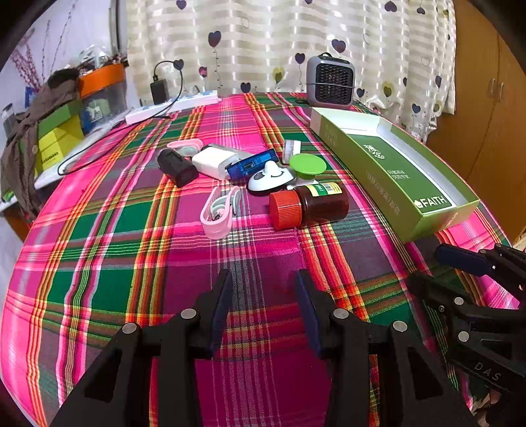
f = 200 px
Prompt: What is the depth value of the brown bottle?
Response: about 5.4 inches

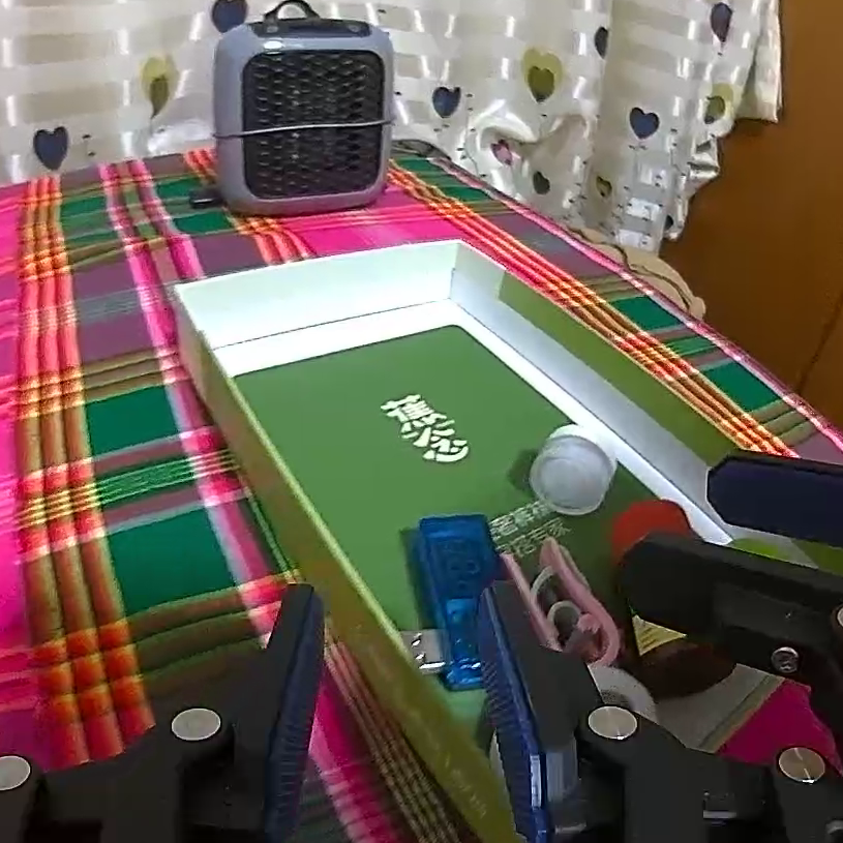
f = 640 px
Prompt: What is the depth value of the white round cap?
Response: about 8.3 inches

